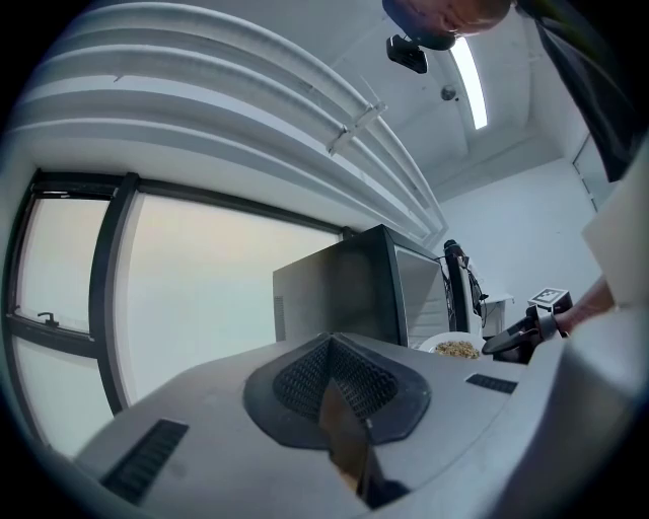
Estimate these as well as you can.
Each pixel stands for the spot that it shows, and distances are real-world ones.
Q1. Please give distance of the spot at (x=236, y=342) from the spot at (x=336, y=149). Round it.
A1. Around 1.23 m, point to point.

Q2. Looking at this photo, what's the depth of the spot at (x=316, y=122)? Round it.
A2. That's 0.64 m.

Q3. Of the spot at (x=335, y=263) and the spot at (x=352, y=198), which sits deeper in the scene?
A3. The spot at (x=352, y=198) is the more distant one.

